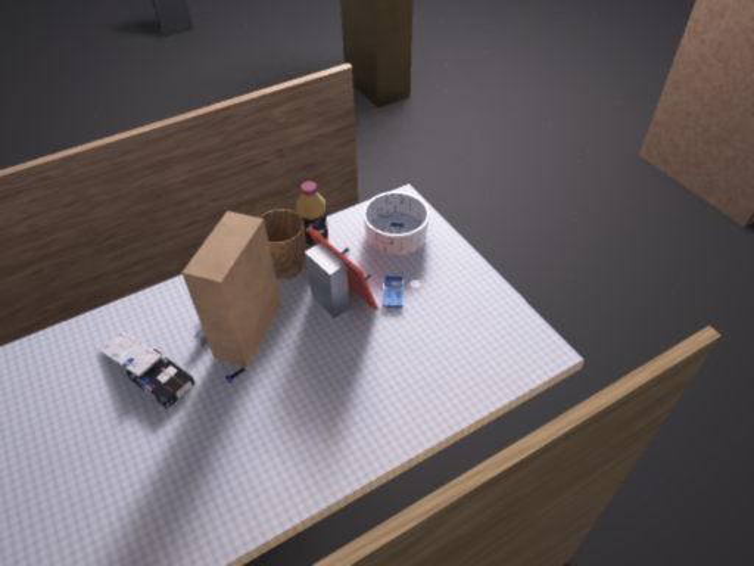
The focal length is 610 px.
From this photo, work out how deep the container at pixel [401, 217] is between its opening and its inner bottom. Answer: 5 cm
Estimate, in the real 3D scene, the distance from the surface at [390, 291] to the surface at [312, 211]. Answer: 22 cm
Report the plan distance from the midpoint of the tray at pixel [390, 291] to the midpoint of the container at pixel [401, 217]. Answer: 17 cm
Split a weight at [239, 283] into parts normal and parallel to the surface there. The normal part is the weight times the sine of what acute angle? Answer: 0 degrees
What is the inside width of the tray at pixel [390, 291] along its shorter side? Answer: 3 cm
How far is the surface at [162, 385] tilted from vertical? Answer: 90 degrees
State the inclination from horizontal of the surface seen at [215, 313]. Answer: 90 degrees
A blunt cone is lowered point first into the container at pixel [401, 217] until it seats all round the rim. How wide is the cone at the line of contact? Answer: 13 cm
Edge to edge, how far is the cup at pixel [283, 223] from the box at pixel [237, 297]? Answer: 5 cm
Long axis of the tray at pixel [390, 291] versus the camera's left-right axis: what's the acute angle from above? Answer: 88 degrees
